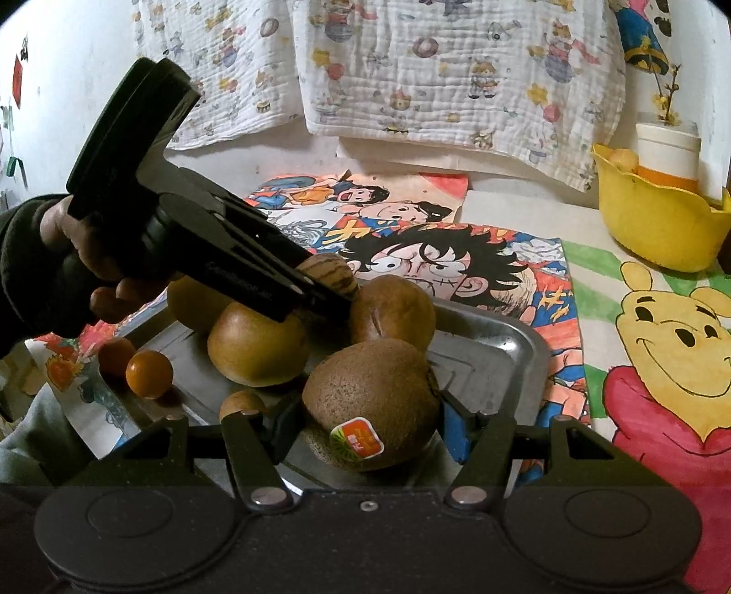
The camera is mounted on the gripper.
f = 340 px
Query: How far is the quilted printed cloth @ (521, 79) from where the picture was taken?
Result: 32.9 centimeters
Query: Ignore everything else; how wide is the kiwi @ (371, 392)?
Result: 4.8 centimeters
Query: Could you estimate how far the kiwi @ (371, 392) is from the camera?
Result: 11.6 centimeters
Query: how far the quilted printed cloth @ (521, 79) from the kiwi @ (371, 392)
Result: 43.9 centimeters
